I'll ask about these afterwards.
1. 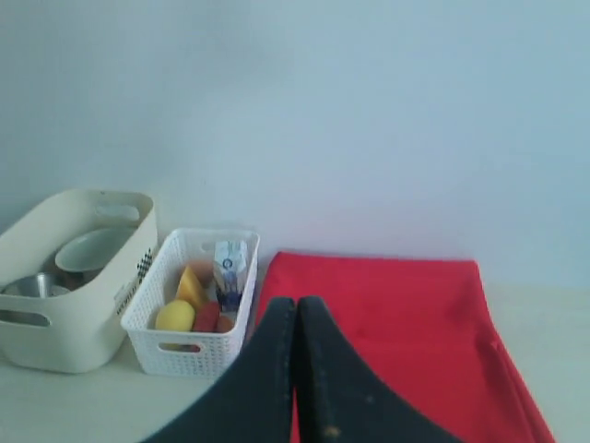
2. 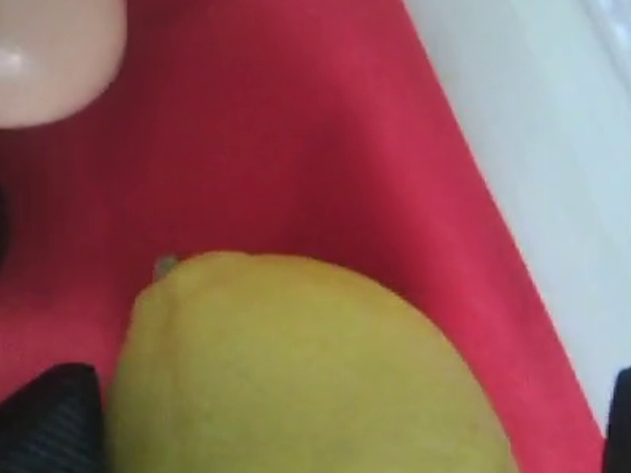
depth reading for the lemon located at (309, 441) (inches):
3.9
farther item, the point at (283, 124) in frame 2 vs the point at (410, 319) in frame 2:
point at (283, 124) in frame 2
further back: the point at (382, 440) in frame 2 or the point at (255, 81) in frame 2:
point at (255, 81) in frame 2
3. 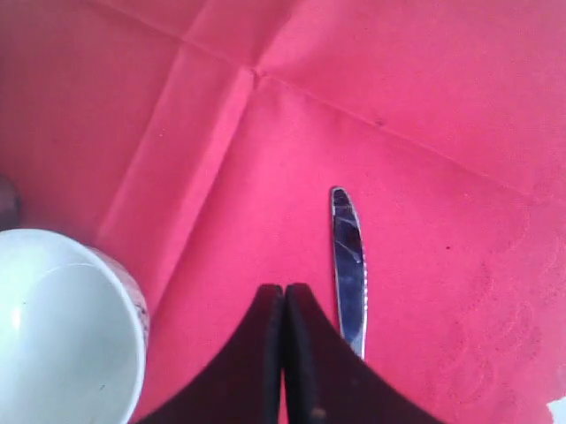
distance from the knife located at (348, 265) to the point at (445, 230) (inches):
2.3
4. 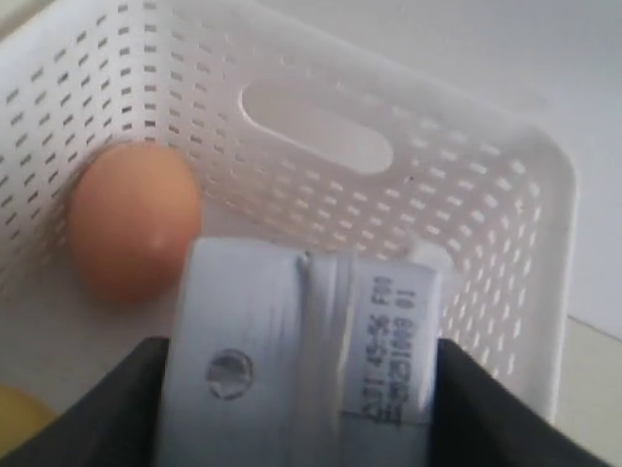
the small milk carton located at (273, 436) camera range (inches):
3.6
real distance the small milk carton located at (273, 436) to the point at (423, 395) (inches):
0.9
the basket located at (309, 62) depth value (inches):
7.1
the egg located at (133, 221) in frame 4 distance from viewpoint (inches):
7.4
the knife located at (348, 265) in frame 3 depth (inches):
9.9
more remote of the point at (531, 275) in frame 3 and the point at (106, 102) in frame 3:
point at (106, 102) in frame 3
